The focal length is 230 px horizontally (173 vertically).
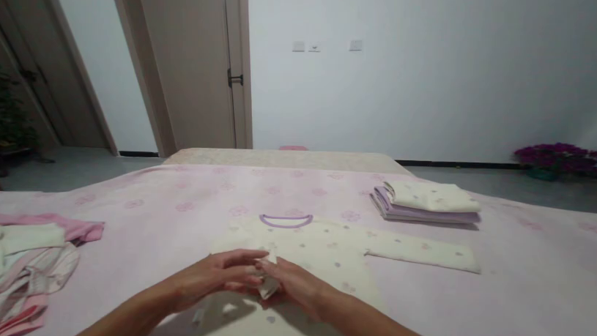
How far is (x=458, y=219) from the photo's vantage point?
595mm

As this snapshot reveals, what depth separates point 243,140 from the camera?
2173 millimetres

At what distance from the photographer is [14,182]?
4.496ft

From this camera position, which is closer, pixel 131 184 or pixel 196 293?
pixel 196 293

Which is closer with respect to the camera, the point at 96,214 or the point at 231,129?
the point at 96,214

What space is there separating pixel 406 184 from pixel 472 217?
0.564ft

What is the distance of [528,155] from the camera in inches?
87.89

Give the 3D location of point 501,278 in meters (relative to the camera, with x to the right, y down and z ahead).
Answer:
(0.371, 0.271, 0.465)

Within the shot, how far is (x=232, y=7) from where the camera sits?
1.573 m

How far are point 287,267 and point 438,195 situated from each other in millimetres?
474

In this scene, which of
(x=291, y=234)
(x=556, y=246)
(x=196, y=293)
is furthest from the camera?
(x=556, y=246)

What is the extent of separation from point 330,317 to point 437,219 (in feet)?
1.432

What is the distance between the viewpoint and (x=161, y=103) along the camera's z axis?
72.70 inches

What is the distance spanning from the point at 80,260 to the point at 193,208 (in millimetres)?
251

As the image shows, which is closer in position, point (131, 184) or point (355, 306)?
point (355, 306)

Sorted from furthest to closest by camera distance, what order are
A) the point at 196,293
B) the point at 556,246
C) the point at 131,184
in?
the point at 131,184 → the point at 556,246 → the point at 196,293

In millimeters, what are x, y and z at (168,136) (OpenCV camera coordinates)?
(-1227, -387, 2035)

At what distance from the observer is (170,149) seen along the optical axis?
2136 mm

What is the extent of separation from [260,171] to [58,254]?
59.9cm

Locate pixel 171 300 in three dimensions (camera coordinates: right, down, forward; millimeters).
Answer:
(-152, 210, 260)

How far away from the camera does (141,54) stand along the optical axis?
1601 millimetres

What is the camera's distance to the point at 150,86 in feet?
5.679

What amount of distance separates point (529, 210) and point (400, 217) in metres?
0.448
